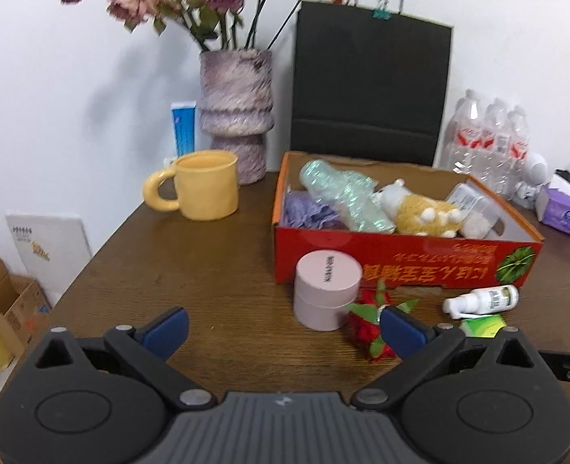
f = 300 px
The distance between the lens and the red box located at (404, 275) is 29.1cm.
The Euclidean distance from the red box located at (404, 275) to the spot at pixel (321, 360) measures 12.8cm.
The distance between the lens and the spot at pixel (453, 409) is 4.8cm.
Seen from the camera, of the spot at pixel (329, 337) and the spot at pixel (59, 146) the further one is the spot at pixel (59, 146).
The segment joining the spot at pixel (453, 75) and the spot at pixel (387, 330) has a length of 60.0cm.
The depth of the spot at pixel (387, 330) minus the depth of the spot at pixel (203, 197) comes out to -27.1cm.
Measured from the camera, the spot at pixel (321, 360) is 22.7cm away.
